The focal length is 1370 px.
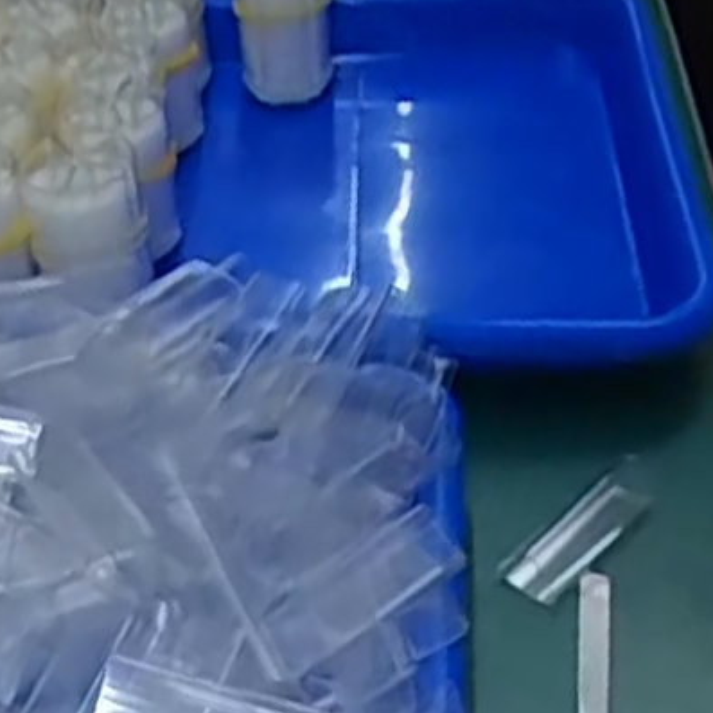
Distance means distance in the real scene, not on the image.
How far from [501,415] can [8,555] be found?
0.186m

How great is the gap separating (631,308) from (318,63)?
0.189m

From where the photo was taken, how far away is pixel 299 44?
0.614m

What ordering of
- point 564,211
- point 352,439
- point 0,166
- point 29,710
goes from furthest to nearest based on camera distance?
1. point 564,211
2. point 0,166
3. point 352,439
4. point 29,710

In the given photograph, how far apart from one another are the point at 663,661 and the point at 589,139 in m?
0.284

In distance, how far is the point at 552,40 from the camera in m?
0.657

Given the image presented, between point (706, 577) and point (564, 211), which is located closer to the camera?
point (706, 577)

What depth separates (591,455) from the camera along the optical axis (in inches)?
17.73

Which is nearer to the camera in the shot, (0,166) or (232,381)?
(232,381)

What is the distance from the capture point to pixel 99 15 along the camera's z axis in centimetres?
56.9

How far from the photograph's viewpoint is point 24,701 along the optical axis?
33.4 centimetres

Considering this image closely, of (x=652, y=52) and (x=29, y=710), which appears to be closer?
(x=29, y=710)

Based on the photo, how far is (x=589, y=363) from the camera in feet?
1.528

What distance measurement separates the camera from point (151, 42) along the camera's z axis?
0.544 meters

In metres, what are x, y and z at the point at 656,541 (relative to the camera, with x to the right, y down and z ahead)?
(0.092, 0.057, 0.424)

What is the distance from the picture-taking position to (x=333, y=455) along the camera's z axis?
1.260ft

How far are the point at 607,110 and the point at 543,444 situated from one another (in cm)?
20.4

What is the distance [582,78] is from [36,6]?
249mm

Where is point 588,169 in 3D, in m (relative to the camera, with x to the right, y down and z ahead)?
(0.099, -0.079, 0.603)

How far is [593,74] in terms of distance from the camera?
644 mm

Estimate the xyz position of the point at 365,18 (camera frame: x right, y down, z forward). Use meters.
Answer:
(0.004, -0.155, 0.651)

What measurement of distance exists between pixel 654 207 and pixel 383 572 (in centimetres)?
23.3

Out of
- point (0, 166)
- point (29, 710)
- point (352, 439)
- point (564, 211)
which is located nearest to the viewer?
point (29, 710)
